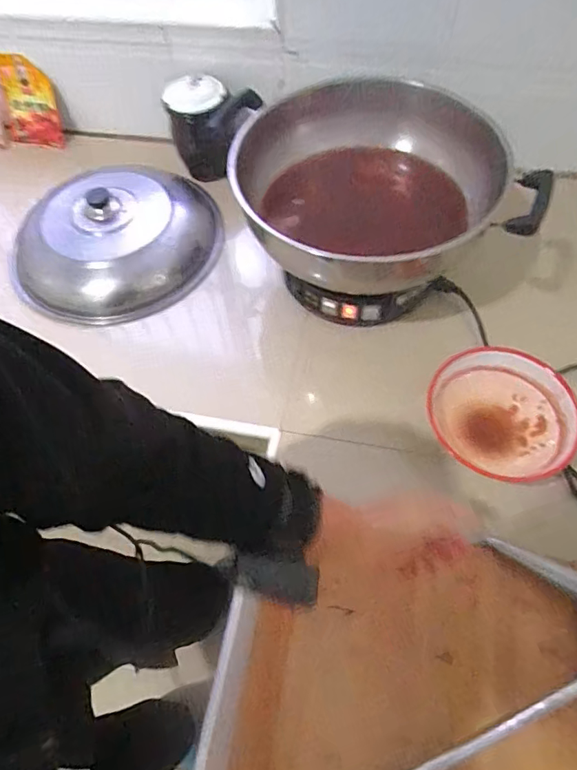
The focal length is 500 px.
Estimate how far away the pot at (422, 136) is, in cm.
69.4
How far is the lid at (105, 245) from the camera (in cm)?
83.5
